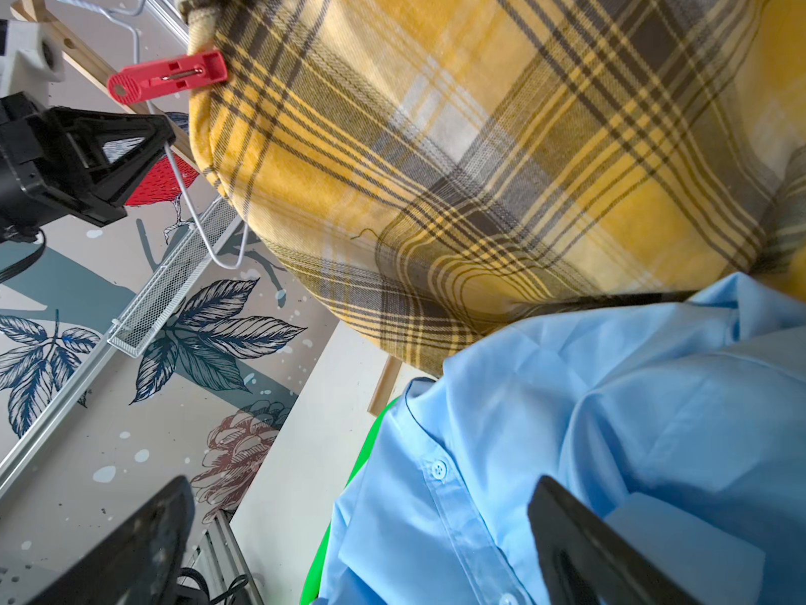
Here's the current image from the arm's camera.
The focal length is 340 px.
(1) Relative to the red clothespin, is steering to the right a move away from or toward it?
Solution: Away from.
(2) Pushing the red clothespin from its left side in the image, would it travel toward the edge or the middle of the photo?
Solution: The middle.
(3) Would someone who claims the light blue shirt seen at x=674, y=408 lies right of the image centre be mistaken?
Solution: No.
